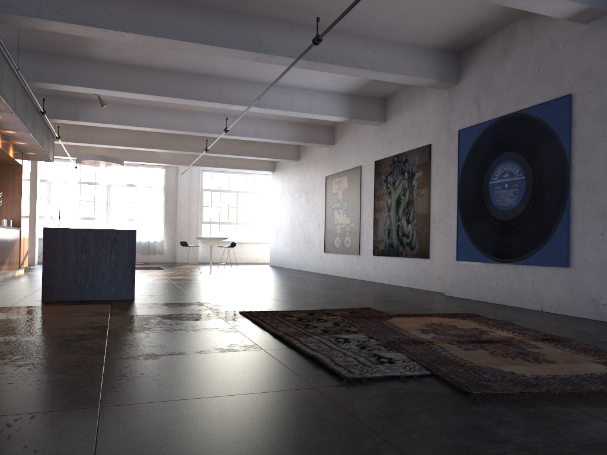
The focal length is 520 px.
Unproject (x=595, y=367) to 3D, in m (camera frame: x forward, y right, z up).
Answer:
(3.43, 1.76, -0.84)

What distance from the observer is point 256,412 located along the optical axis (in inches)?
97.7

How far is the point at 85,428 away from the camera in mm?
2230

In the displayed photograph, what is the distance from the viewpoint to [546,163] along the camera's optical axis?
672cm

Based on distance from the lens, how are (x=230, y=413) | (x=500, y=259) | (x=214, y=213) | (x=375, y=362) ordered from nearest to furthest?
(x=230, y=413), (x=375, y=362), (x=500, y=259), (x=214, y=213)

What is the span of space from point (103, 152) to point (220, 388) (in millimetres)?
16265

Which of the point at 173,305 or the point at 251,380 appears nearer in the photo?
the point at 251,380

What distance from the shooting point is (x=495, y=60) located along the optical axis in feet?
25.3

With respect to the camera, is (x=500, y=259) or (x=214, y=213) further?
(x=214, y=213)

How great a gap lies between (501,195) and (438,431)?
5793 millimetres

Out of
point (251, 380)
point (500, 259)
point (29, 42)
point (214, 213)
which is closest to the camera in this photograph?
point (251, 380)

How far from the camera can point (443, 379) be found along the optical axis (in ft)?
10.4

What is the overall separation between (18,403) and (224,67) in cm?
795

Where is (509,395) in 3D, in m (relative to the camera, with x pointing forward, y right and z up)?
(2.85, 1.00, -0.85)

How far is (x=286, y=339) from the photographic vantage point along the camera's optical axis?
429 cm

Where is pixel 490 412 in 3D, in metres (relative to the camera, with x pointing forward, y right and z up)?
(2.55, 0.80, -0.84)

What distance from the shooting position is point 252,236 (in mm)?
22161

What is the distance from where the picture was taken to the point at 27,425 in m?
2.25

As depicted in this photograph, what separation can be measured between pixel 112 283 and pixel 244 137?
22.7 ft

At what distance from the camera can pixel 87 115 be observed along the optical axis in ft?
38.8

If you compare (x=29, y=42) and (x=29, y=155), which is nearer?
(x=29, y=42)

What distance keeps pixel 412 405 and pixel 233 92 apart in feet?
28.2

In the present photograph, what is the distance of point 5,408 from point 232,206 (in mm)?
19623
